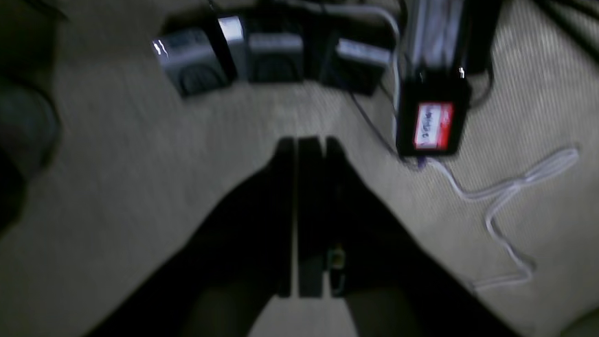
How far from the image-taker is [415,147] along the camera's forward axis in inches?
24.56

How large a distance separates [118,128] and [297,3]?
40.7cm

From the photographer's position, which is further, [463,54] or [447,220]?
[447,220]

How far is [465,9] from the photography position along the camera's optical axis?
0.503 meters

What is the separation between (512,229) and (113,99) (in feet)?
2.855

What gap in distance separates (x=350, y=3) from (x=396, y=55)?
0.113 metres

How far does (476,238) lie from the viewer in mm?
847

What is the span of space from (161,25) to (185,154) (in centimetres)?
24.8

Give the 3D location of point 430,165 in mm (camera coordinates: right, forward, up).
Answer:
(260, 738, 7)

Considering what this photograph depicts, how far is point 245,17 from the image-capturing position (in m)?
0.575

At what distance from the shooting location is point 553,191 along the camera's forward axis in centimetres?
75.6

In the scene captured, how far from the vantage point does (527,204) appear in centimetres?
78.4

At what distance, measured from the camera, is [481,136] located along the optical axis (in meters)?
0.699

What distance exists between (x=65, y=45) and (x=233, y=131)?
30.9cm

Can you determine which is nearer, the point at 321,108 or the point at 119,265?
the point at 321,108

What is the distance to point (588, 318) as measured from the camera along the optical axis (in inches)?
38.17

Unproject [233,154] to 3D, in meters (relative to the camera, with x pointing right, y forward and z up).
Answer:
(-0.130, 0.735, 0.028)

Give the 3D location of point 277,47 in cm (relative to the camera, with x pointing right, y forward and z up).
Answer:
(-3.5, 58.8, 19.1)

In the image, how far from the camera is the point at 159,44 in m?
0.588

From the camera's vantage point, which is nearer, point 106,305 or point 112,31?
point 112,31

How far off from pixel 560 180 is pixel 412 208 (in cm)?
29.5
